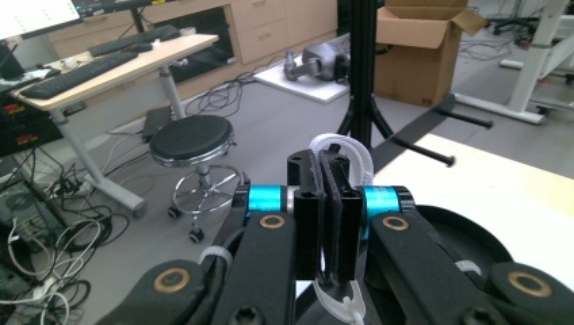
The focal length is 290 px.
(1) The spot at pixel (121, 183) vs the spot at pixel (497, 198): how much deeper into the scene is the first? (Unit: metres)
Solution: 1.22 m
(2) The spot at pixel (515, 20) vs the spot at pixel (194, 206): how much deeper into the scene is the first? (Unit: metres)
Solution: 1.62 m
(3) The spot at pixel (102, 127) vs the spot at pixel (268, 230): how much deeper into the scene is the first? (Unit: metres)
Solution: 1.44 m
(4) what is distance of the spot at pixel (37, 96) to the camera
(Unit: metres)
Solution: 0.97 m
(5) Roughly how far is the spot at pixel (515, 20) from the spot at pixel (194, 206) in the actual scene? (Unit: metres)
Solution: 3.62 m
(6) Give an estimate of the distance between the spot at pixel (497, 198) and the spot at pixel (102, 127). (Unit: metres)
Solution: 1.68 m
